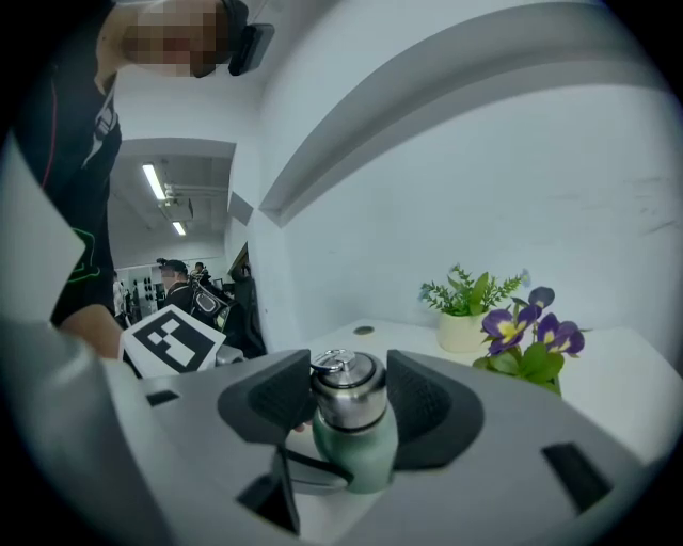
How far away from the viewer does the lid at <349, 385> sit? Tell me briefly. The camera is 86mm from the lid at <349, 385>.
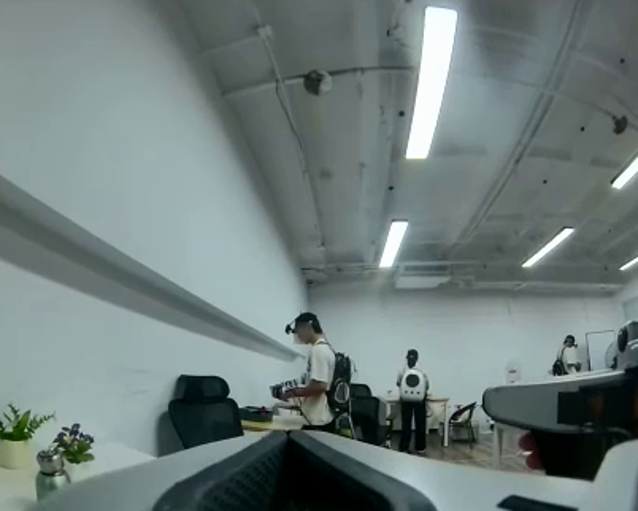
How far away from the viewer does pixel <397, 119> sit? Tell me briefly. The camera is 2353mm from pixel <397, 119>.
